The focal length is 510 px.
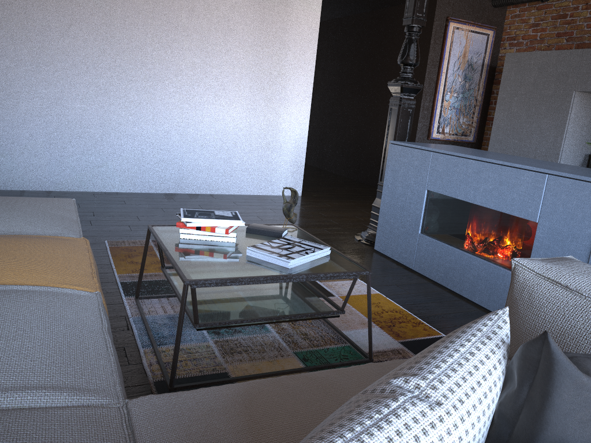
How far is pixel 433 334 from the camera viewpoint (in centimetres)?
249

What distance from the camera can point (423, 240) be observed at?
3390mm

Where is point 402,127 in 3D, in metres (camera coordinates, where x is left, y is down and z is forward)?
(-0.83, -0.76, 3.96)

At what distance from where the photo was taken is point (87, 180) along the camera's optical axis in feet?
16.2

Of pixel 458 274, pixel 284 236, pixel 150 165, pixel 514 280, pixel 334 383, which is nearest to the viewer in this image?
pixel 334 383

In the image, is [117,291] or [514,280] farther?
[117,291]

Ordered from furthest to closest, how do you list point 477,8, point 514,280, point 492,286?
point 477,8, point 492,286, point 514,280

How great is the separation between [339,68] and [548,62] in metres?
3.60

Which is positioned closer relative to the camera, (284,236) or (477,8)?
(284,236)

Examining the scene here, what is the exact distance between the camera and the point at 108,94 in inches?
190

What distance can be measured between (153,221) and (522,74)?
4.11 metres

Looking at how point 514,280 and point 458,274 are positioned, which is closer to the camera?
point 514,280

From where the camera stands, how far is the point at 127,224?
3.92 meters

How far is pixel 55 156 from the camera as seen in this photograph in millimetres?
4760

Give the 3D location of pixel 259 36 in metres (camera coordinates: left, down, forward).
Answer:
(0.37, -1.94, 5.27)

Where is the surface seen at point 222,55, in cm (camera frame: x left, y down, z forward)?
(74, -171, 516)

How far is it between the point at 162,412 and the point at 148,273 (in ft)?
6.28

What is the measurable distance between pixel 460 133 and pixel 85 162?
14.9 feet

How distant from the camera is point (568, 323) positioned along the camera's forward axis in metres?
1.32

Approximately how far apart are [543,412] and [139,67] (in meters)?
4.90

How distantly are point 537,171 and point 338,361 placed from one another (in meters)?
1.42

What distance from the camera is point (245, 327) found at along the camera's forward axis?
7.73 feet

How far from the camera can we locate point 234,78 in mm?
5267
